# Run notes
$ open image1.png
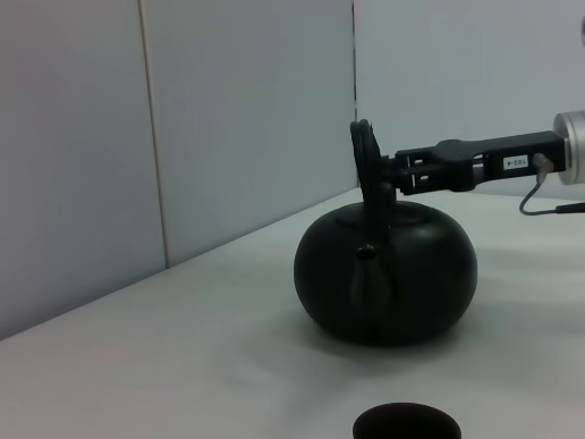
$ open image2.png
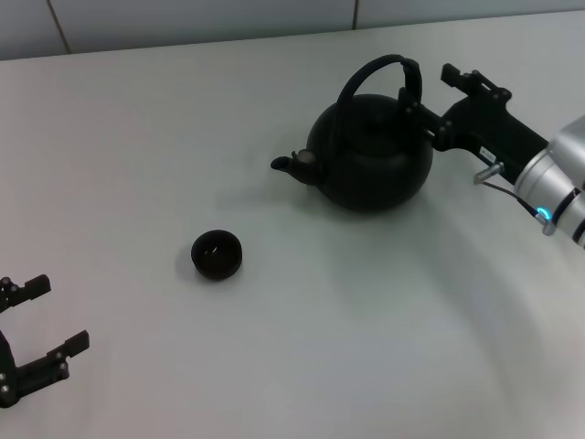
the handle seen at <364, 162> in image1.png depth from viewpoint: 47.3 cm.
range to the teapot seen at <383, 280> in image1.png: 44.5 cm.
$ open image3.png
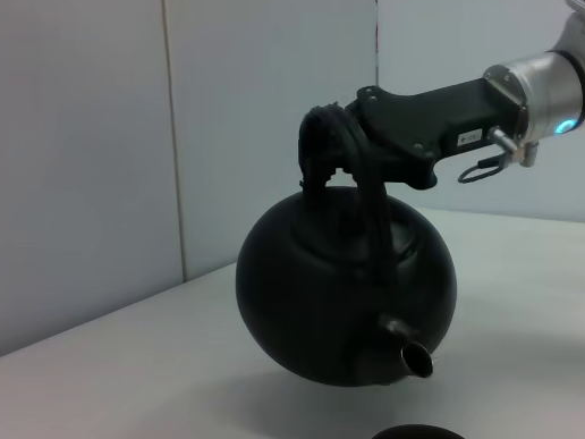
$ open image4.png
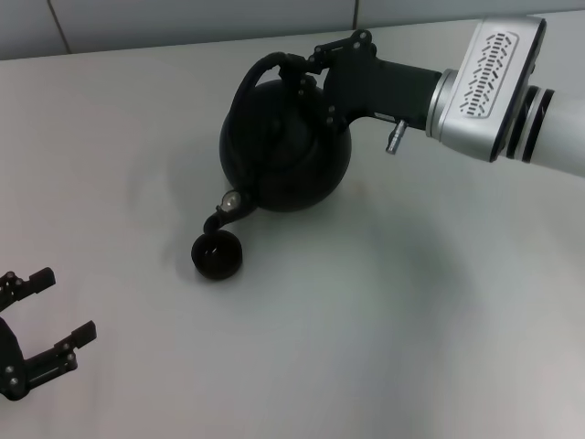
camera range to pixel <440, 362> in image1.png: 46.4 cm.
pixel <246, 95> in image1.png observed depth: 78.0 cm.
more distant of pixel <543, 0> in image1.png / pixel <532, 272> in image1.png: Pixel <543, 0> in image1.png.
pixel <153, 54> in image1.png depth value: 65.1 cm.
